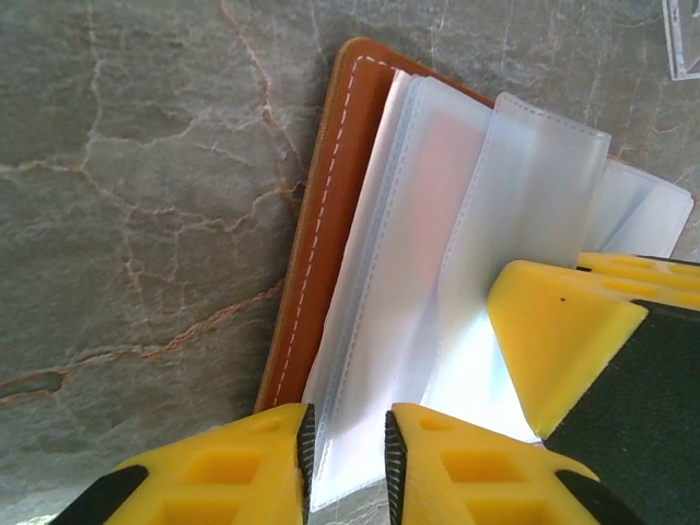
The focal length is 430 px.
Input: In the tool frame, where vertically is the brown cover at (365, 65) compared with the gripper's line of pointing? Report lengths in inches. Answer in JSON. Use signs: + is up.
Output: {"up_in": 2.8}
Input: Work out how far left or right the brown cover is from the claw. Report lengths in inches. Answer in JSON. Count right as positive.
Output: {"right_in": 0.1}
